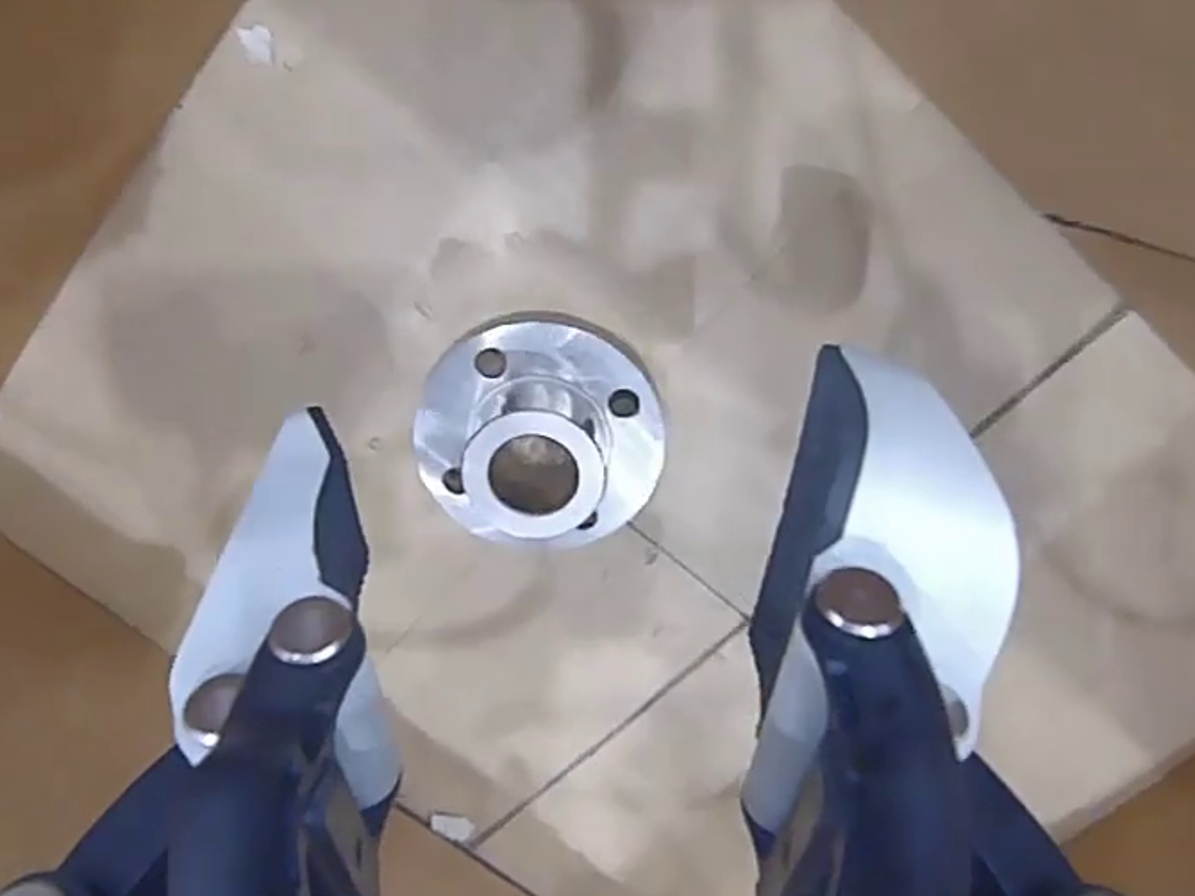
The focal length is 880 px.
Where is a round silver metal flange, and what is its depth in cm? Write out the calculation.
Pixel: (540, 456)
Edges: (415, 430), (663, 430)
Apparent size = 663 - 415 = 248 px
Physical size ≈ 5.6 cm
Depth = focal length · physical size / apparent size = 880 · 5.6 / 248 = 19.9 cm
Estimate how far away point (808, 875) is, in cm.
6.9
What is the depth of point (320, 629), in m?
0.09
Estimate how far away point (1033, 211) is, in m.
0.18
